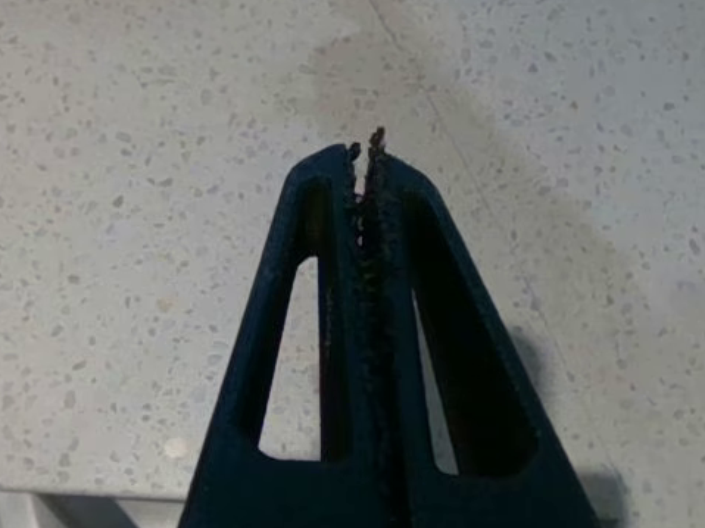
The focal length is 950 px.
Prompt: Not the pixel distance, the real one: how far is pixel x=377, y=53 from pixel x=620, y=290 (cm)? Answer in JSON.
Response: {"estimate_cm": 11.6}

Prompt: Guess how far pixel x=377, y=53 is from the lens. Answer in cm. Answer in JSON.
Response: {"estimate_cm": 33.6}

Prompt: how far away is pixel x=645, y=27 from the camera in this shot
Answer in cm. Answer in JSON.
Response: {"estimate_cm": 35.2}

Prompt: Can you tell how far pixel x=189, y=266 is from the camera (cm)? Answer in JSON.
Response: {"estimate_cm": 30.7}

Prompt: Along the viewing direction, how far away is pixel x=164, y=296 (cm)? Answer in JSON.
Response: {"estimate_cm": 30.4}

Prompt: Tell me the distance between pixel x=645, y=27 and pixel x=225, y=58. Answer in cm. Answer in JSON.
Response: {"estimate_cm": 15.3}

Prompt: How far is pixel x=189, y=266 to pixel x=164, y=296 (cm)? Answer in JSON.
Response: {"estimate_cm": 1.3}

Prompt: Estimate the distance between the camera and pixel x=225, y=58. Answer in cm. Answer in JSON.
Response: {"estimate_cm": 32.8}

